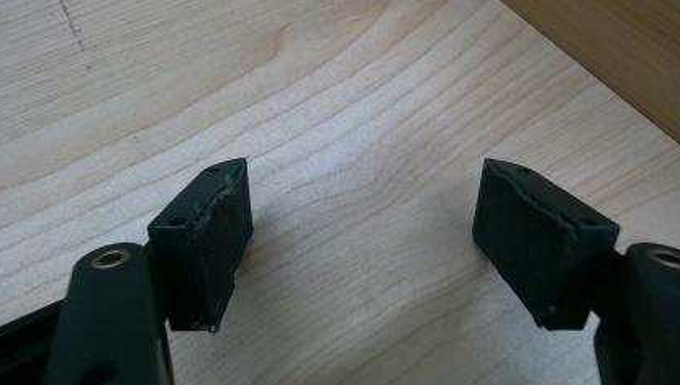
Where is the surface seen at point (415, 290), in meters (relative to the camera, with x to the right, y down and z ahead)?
(0.021, 0.027, 0.097)

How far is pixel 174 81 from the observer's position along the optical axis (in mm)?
126

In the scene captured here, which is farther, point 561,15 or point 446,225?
point 561,15

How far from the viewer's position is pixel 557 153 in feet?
0.38

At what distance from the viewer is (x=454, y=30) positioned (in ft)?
0.45

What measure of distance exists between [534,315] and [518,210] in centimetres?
2.2

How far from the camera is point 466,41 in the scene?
0.441ft

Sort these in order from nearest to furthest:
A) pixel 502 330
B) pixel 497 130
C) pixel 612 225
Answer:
pixel 612 225 < pixel 502 330 < pixel 497 130

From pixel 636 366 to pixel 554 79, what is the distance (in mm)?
102

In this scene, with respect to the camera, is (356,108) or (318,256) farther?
(356,108)

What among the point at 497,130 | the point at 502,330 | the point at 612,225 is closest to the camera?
the point at 612,225

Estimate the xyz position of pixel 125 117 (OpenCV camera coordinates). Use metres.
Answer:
(-0.073, -0.025, 0.119)

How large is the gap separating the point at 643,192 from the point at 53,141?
18.8 cm

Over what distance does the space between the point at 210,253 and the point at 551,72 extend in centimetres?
13.0

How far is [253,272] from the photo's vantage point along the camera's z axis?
9.8 centimetres

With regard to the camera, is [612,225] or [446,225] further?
[446,225]

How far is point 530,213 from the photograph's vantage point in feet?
0.24

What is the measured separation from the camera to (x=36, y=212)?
0.10 meters

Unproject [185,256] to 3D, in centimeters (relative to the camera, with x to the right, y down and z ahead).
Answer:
(-2.7, 1.1, 6.3)

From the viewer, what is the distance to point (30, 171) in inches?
4.35

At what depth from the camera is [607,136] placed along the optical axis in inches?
4.62

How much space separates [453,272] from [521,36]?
0.321 feet

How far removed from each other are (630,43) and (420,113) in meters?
0.07
